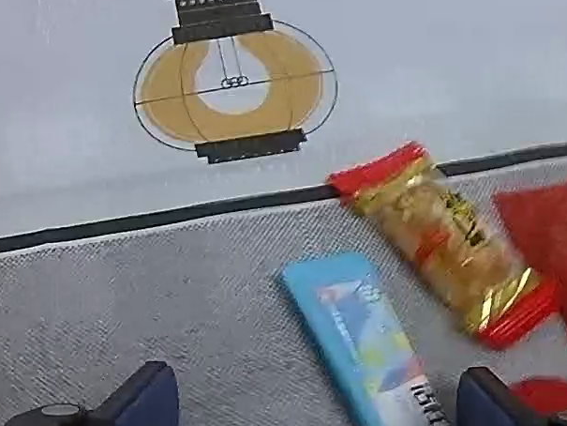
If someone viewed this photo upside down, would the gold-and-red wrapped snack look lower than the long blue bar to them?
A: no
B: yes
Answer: B
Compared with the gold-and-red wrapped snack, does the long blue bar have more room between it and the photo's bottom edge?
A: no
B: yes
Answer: A
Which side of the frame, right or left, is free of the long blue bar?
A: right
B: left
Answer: B
